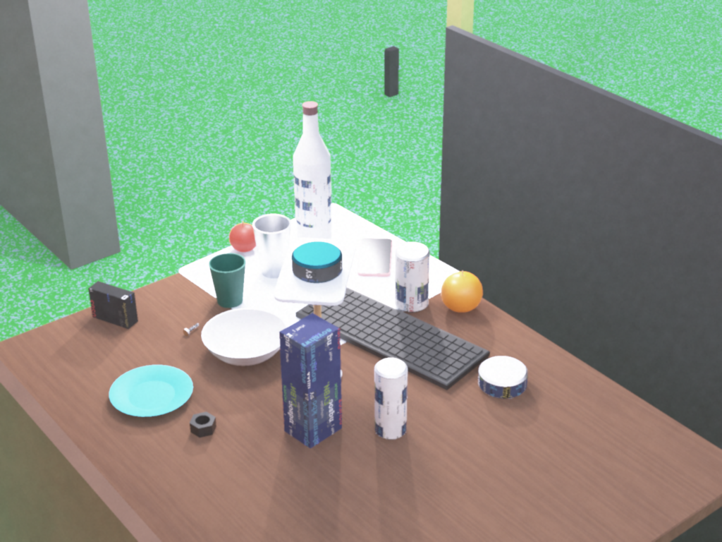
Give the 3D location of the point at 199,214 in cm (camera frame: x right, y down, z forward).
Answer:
(-58.2, -20.5, 437.1)

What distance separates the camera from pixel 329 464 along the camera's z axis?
1.950 metres

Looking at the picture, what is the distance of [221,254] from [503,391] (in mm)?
620

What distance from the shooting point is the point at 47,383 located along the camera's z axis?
213.7cm

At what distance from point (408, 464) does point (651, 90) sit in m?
3.682

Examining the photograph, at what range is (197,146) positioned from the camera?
4834mm

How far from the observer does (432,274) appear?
95.56 inches

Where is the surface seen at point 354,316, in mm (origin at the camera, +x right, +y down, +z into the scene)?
(-13, 86, 2275)

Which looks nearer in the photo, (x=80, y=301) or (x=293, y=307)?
(x=293, y=307)

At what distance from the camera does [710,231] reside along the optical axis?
2230mm

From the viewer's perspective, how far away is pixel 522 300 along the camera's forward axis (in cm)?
274.2

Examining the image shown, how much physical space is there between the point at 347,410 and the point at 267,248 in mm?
447

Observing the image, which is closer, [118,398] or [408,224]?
[118,398]

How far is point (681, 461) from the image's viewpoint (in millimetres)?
1951

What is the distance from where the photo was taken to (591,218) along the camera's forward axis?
2472mm

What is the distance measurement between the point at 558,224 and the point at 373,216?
183.2cm

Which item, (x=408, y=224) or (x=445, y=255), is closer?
(x=445, y=255)

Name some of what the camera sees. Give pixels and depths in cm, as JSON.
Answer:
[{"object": "nut", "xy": [202, 424], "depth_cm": 203.7}, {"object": "cup", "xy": [272, 243], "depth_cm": 236.5}]
